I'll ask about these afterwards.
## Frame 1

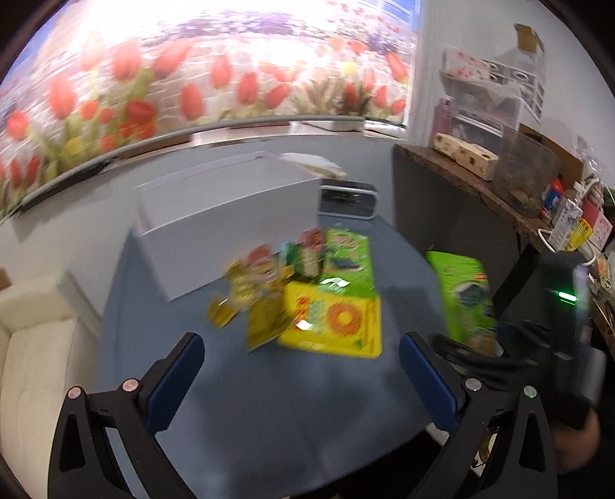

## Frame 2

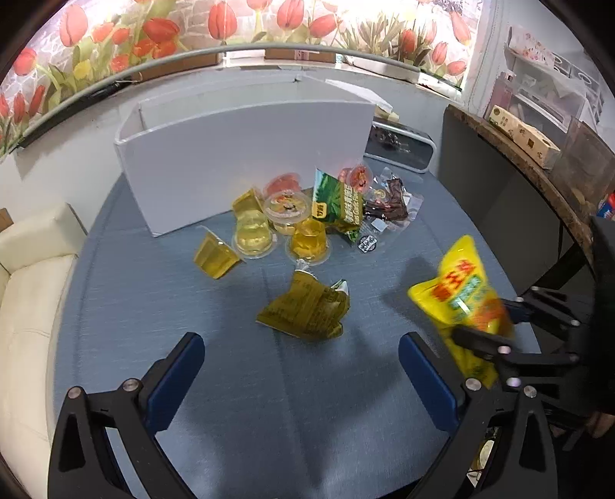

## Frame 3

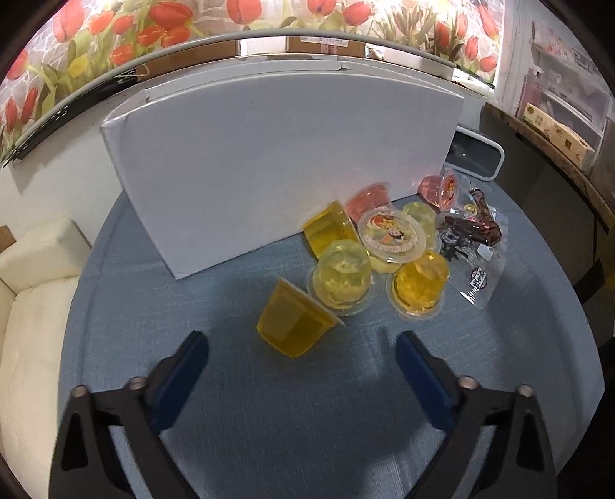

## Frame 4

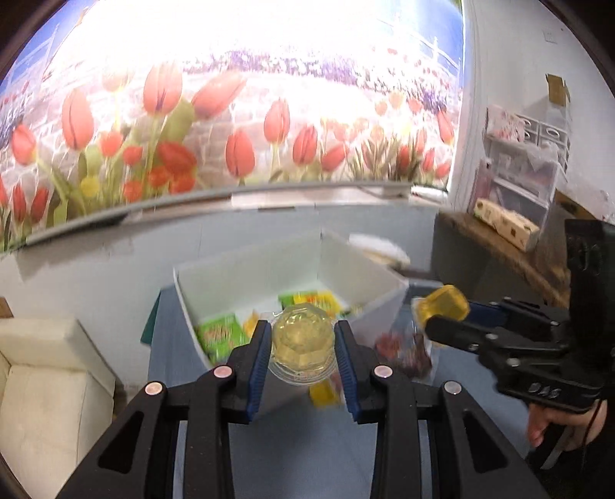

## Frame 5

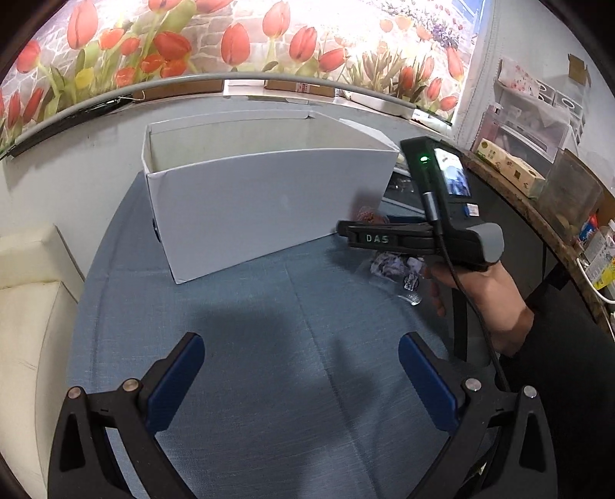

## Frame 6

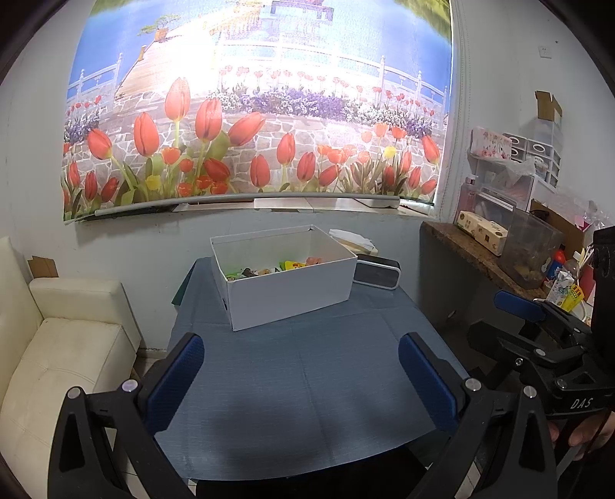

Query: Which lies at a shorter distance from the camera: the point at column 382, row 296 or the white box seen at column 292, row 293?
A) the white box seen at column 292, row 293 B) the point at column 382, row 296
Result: A
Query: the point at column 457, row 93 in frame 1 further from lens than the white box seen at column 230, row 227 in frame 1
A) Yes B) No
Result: A
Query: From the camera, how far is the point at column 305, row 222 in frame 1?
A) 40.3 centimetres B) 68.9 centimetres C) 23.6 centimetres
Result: A
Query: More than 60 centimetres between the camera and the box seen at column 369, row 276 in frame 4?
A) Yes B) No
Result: B
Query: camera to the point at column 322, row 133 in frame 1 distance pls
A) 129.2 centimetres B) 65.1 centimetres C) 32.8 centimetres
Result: B
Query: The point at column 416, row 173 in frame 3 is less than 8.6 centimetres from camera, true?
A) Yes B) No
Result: B
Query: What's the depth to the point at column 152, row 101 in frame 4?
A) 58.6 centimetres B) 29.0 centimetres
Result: B
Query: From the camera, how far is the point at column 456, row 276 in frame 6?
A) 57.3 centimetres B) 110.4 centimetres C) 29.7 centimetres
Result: B
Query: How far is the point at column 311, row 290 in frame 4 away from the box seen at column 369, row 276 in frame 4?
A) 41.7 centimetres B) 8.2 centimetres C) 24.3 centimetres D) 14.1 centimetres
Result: D
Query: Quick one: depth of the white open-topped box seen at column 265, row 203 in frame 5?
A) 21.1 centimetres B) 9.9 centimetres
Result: A
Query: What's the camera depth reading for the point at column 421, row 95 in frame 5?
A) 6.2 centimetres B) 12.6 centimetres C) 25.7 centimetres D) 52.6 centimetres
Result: D
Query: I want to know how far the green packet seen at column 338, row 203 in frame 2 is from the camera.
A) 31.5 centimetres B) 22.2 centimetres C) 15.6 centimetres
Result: B
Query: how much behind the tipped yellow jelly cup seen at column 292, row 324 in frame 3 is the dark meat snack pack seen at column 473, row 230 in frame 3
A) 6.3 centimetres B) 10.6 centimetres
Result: A
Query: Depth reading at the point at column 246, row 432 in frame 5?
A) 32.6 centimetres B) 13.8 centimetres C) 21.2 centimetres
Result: B
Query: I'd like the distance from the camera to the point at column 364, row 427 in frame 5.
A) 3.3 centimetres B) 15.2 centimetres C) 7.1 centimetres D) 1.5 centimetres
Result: B
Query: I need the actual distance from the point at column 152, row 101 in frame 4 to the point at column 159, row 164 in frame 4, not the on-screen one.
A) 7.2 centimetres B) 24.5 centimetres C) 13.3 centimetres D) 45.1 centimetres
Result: C
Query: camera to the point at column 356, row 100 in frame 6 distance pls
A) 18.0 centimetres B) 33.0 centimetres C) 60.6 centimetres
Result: C
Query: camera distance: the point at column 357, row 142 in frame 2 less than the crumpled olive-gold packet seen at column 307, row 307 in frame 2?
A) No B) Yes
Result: A
